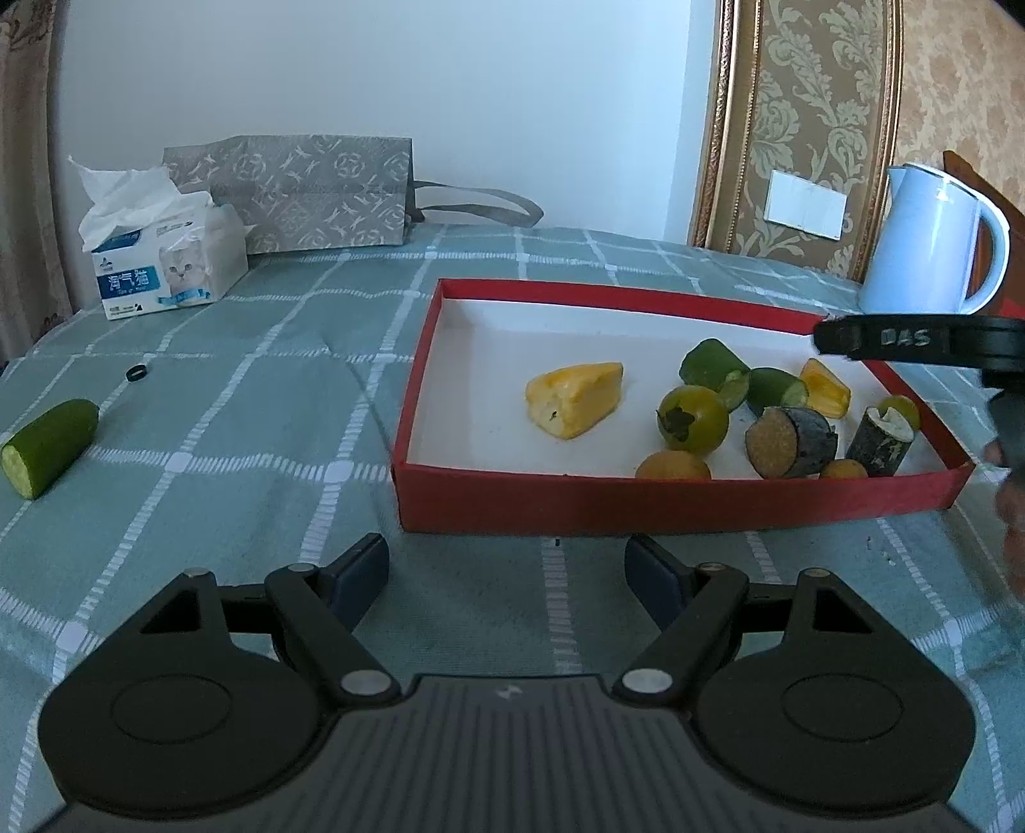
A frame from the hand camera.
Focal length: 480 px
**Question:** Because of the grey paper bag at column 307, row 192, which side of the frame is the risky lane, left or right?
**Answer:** Left

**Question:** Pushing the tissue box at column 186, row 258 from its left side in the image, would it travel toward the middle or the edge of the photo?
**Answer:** The middle

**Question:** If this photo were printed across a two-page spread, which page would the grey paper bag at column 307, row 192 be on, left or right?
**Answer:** Left

